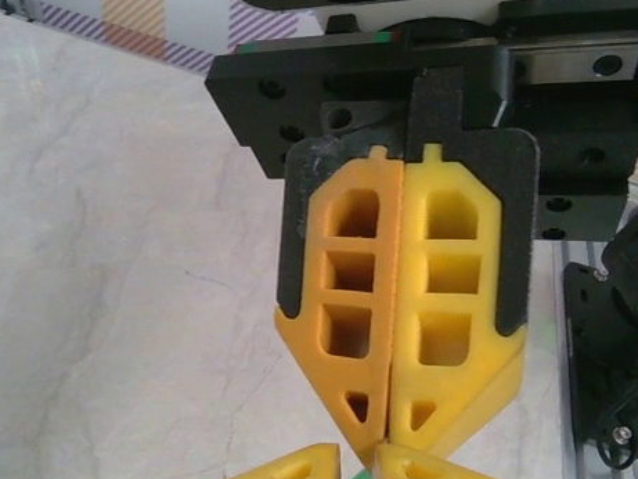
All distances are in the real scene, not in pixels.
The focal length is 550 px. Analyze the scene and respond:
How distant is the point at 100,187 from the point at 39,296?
132mm

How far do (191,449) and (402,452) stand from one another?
313 millimetres

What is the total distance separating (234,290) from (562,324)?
0.989 feet

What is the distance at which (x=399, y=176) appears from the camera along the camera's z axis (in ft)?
0.355

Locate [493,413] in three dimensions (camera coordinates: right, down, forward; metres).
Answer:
(0.036, 0.036, 0.107)

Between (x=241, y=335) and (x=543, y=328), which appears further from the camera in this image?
(x=543, y=328)

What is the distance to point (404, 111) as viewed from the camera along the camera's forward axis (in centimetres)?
11.9

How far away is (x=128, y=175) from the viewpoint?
53.7 cm

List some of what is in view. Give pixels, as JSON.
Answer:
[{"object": "key", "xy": [359, 478]}]

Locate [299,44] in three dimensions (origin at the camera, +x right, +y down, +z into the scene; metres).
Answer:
(-0.004, -0.046, 0.131)

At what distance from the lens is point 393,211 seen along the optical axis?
4.22 inches

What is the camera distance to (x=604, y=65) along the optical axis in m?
0.118

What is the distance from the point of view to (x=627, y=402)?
16.23 inches

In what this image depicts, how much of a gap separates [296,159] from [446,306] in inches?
1.76

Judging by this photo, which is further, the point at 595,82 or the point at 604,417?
the point at 604,417

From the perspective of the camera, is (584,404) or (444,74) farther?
(584,404)

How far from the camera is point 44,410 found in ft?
1.198

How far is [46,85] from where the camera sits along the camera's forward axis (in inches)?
24.25
